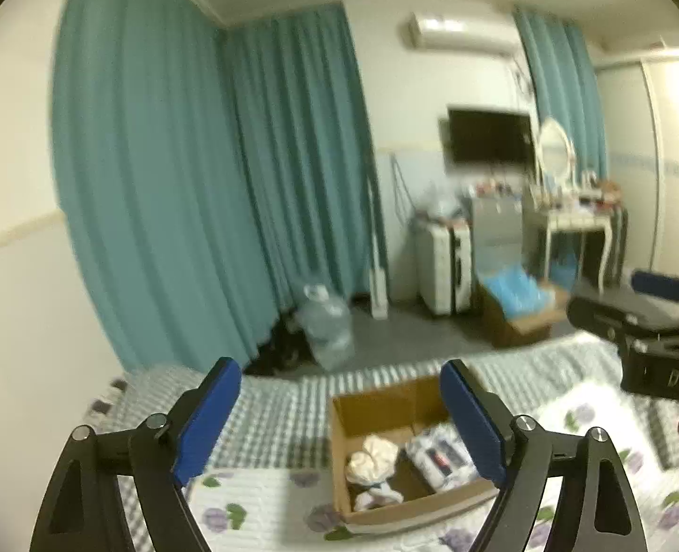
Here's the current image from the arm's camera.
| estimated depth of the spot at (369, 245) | 215 centimeters |
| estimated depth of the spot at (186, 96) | 113 centimeters |
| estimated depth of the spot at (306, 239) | 218 centimeters |
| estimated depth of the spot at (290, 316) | 215 centimeters |
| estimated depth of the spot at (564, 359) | 46 centimeters |
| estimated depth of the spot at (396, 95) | 175 centimeters |
